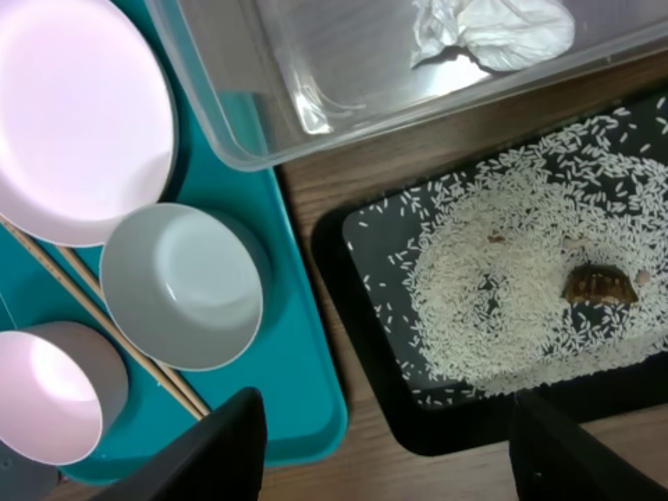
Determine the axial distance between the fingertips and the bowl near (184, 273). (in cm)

~23.7 centimetres

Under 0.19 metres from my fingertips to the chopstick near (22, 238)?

no

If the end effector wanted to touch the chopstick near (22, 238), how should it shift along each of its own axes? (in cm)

29.7 centimetres left / 7.2 centimetres down / 26.0 centimetres forward

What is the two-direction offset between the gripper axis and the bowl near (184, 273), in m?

0.158 metres left / 0.091 metres down

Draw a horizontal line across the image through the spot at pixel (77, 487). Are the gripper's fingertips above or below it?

above

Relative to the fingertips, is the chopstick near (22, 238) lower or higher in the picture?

higher

